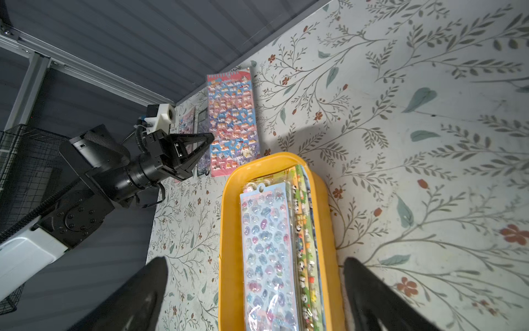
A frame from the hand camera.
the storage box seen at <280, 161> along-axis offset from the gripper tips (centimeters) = 15.9
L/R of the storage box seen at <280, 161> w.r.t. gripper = right
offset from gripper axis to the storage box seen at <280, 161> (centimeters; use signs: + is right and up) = (3.0, -2.1)
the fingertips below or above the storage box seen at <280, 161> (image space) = below
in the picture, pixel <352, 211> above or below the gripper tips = above
